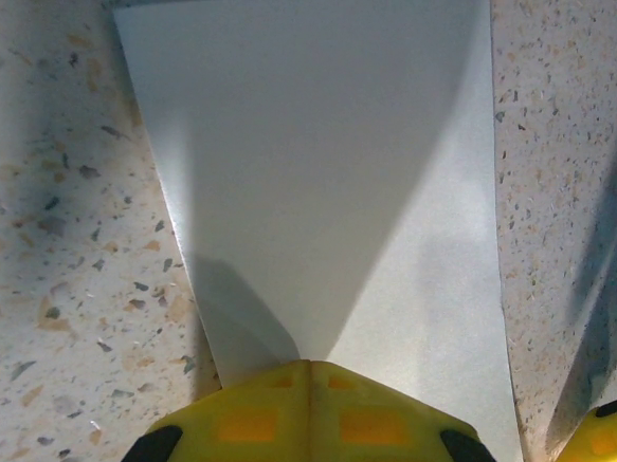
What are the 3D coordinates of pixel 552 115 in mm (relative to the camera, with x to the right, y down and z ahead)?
(83, -39, 140)

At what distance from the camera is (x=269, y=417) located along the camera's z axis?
0.230 feet

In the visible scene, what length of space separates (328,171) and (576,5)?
117 millimetres

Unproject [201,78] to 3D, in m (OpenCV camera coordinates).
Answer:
(-0.019, -0.027, 0.074)

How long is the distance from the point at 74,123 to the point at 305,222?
0.154 feet

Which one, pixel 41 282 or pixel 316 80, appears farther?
pixel 316 80

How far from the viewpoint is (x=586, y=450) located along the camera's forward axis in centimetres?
15.8

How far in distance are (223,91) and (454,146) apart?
0.220 feet

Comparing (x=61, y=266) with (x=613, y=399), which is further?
(x=613, y=399)

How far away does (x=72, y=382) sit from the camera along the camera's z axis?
68 millimetres

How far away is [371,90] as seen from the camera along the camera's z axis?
0.096 m

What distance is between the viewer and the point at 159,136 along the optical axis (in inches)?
2.80

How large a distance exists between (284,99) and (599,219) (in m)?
0.152

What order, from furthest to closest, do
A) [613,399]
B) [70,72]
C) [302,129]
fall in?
[613,399], [302,129], [70,72]

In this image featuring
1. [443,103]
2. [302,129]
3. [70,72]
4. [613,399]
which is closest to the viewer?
[70,72]

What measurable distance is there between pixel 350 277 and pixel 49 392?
0.209 feet

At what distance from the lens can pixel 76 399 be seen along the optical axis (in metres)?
0.069

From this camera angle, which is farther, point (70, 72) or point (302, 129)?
point (302, 129)

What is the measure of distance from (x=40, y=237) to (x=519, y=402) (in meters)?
0.160

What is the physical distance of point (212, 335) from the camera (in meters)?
0.081

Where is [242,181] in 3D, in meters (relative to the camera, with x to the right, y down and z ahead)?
(-0.013, -0.010, 0.081)

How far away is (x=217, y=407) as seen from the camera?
0.230ft

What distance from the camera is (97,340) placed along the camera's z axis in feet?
0.228
